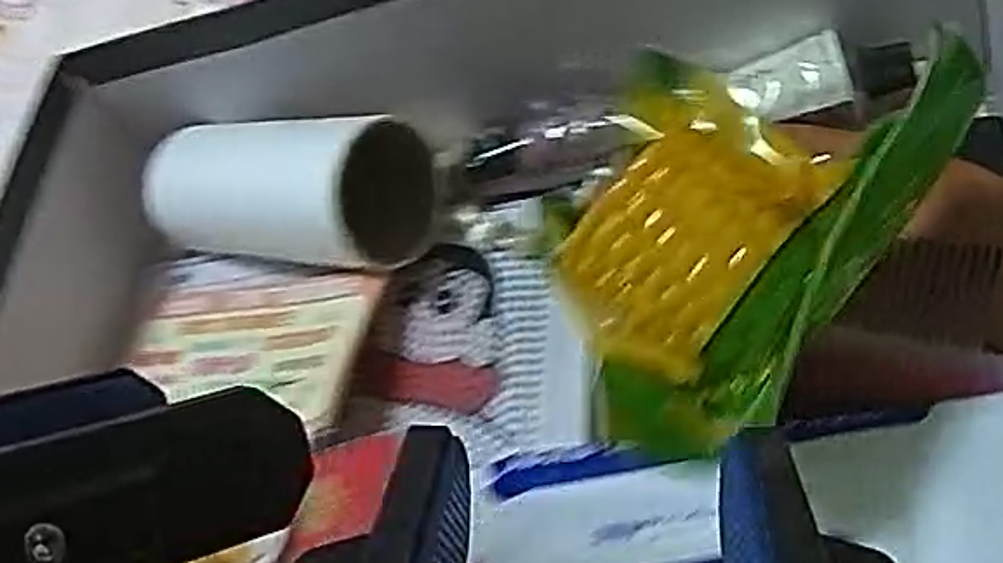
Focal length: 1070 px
The white roll is how far from the camera? Report lengths in millimetres.
Answer: 276 mm
Find the true width of the white roll. Report lengths in millimetres.
Answer: 41 mm
